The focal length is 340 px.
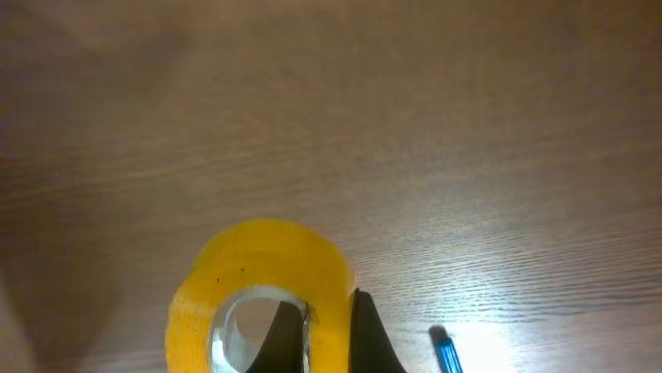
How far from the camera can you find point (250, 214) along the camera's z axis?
0.26m

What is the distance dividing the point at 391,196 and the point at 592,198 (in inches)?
6.25

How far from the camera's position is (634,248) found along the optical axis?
0.27 metres

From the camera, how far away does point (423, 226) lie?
26.4 cm

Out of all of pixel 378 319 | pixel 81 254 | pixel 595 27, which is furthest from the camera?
pixel 81 254

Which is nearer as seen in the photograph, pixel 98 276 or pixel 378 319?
pixel 378 319

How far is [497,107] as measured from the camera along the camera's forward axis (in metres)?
0.25

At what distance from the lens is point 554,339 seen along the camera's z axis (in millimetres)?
283

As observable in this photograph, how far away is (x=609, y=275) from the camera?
0.896ft

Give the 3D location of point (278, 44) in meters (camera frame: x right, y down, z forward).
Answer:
(-0.035, -0.100, 0.238)

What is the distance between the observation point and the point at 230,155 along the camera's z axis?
0.25m

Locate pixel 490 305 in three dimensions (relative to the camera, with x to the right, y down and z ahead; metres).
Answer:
(0.135, 0.099, 0.277)

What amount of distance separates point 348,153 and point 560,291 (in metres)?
0.21

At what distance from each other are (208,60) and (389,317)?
244mm

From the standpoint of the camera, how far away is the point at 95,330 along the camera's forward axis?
0.907 ft

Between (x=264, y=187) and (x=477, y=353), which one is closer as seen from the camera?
(x=264, y=187)

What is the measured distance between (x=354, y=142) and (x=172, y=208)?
0.488ft
